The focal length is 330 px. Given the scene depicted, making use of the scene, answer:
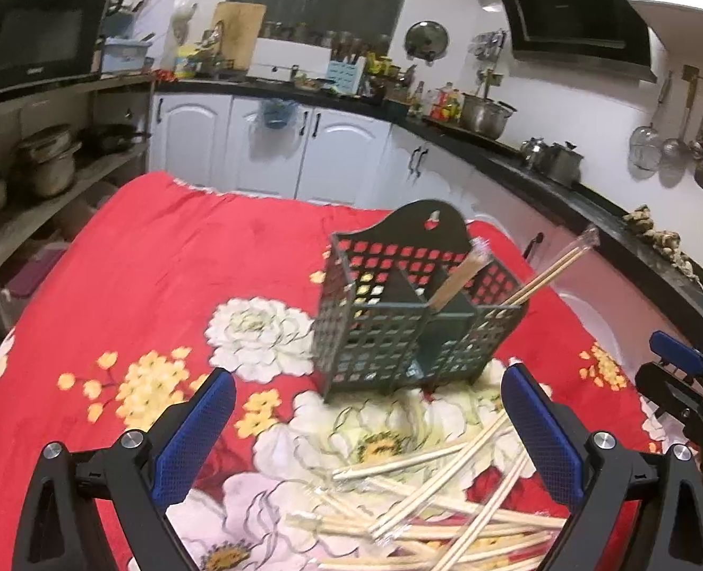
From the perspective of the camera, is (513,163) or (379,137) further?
(379,137)

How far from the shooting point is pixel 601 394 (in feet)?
1.094

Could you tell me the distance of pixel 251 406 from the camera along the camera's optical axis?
0.242m

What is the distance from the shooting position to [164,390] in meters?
0.227

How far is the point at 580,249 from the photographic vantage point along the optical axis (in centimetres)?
23.1

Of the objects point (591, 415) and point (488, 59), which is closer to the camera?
point (591, 415)

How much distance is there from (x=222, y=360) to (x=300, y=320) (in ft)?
0.312

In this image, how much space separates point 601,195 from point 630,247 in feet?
2.364

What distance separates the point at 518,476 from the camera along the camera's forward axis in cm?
22.7

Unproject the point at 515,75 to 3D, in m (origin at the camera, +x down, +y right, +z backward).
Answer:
(-1.162, 0.892, -1.364)

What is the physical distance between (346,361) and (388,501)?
11.4cm

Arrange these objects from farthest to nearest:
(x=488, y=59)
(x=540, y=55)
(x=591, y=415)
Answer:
(x=488, y=59) > (x=540, y=55) > (x=591, y=415)

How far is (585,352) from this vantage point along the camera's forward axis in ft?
1.295

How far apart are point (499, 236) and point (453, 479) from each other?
1.866ft

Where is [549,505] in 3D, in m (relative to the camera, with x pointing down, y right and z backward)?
(0.199, 0.176, -0.203)

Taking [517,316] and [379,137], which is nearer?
[517,316]

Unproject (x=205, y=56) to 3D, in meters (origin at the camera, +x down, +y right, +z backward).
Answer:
(-1.349, -0.880, -1.445)

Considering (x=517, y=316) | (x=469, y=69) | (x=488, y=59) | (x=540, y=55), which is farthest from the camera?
(x=469, y=69)

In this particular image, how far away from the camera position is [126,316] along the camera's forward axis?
0.270 m

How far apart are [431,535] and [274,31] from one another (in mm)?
2357

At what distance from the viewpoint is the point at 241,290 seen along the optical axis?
350 millimetres

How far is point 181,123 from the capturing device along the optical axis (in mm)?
1330

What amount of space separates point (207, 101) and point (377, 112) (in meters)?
0.861
